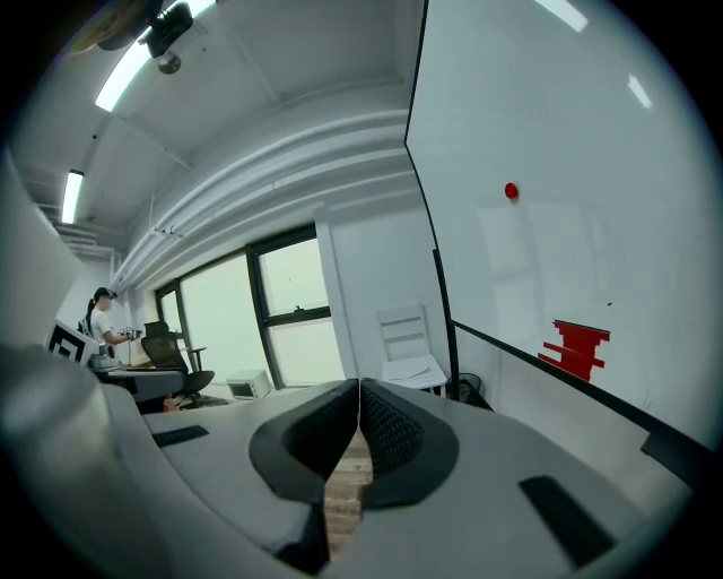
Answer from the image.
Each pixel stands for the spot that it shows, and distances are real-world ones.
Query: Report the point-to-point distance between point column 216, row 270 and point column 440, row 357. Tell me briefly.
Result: Somewhere around 274.1 cm.
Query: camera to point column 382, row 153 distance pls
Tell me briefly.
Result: 109.6 cm, roughly.
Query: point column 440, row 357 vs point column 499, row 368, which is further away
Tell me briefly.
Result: I think point column 440, row 357.
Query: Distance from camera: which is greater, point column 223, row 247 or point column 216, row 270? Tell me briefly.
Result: Point column 216, row 270 is farther.
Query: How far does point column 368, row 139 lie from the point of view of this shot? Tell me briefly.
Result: Roughly 93.6 cm.
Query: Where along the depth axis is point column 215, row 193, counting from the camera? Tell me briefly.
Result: Roughly 102.6 cm from the viewpoint.
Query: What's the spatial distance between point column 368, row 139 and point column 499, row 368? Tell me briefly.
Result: roughly 167.6 cm
